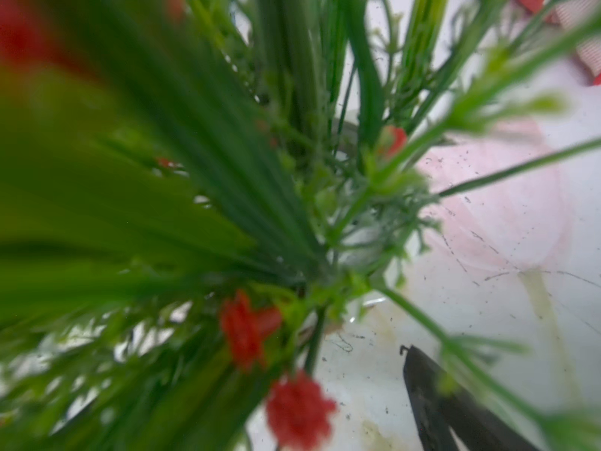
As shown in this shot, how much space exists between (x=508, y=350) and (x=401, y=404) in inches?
2.59

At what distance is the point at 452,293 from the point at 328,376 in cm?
8.8

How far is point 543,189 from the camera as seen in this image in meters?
0.17

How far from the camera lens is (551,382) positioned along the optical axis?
0.15m

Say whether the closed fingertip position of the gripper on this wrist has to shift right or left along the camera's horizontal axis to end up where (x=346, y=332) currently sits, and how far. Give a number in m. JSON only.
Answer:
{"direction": "right", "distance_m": 0.036}

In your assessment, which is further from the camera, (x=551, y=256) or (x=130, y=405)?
(x=551, y=256)

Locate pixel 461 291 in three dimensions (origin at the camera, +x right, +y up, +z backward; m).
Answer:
(0.096, -0.037, -0.162)

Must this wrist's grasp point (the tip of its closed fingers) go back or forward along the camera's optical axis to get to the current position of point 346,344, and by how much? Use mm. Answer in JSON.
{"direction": "forward", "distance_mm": 64}

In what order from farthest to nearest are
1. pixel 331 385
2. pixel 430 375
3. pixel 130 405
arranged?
pixel 331 385
pixel 430 375
pixel 130 405

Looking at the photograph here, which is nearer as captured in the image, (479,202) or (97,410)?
(97,410)

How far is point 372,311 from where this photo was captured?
16.3 cm

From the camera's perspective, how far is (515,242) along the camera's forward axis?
0.17 metres

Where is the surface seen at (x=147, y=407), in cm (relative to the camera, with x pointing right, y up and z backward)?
(-3.9, -4.3, -6.1)

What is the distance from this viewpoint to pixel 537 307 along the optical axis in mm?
158

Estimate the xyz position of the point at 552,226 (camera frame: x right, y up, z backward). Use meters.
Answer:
(0.150, 0.000, -0.166)

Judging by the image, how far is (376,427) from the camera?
0.15 meters

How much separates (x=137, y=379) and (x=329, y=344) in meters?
0.12

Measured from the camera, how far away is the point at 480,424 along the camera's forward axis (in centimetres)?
6.5

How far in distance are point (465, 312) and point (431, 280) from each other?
2.4cm

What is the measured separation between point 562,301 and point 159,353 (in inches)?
8.16

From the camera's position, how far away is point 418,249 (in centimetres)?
16.8

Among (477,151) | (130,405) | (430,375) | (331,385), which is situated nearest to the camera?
(130,405)

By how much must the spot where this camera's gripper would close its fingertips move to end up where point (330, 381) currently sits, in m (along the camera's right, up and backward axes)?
(0.025, -0.039, -0.060)

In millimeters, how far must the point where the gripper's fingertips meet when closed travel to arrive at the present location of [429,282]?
111

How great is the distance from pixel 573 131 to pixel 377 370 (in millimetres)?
188

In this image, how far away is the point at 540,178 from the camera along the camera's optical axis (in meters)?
0.17
